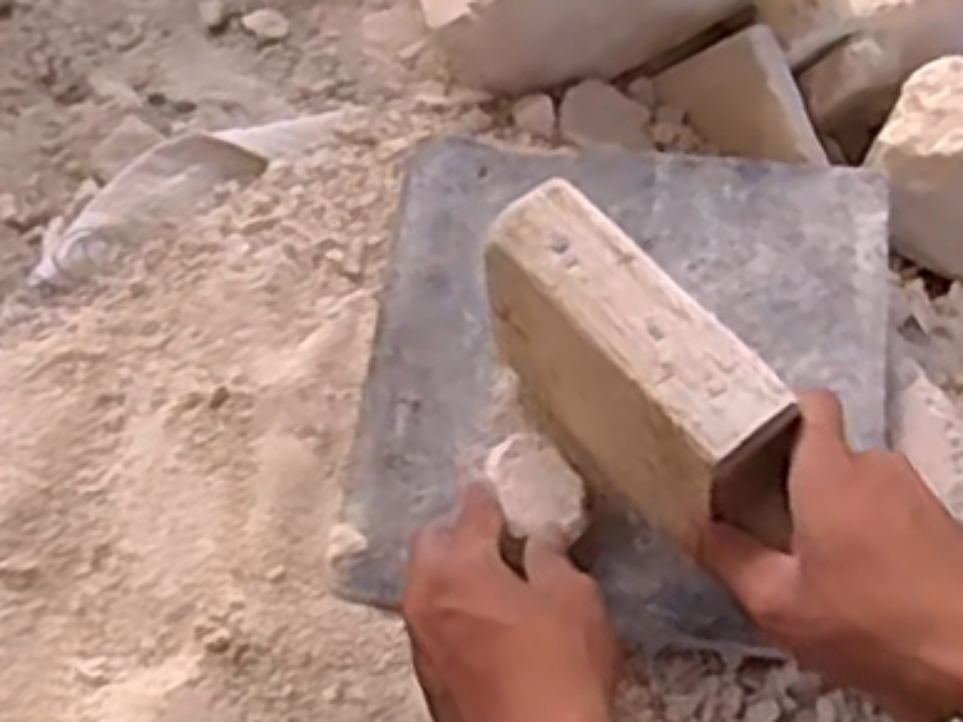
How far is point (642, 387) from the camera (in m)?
0.577
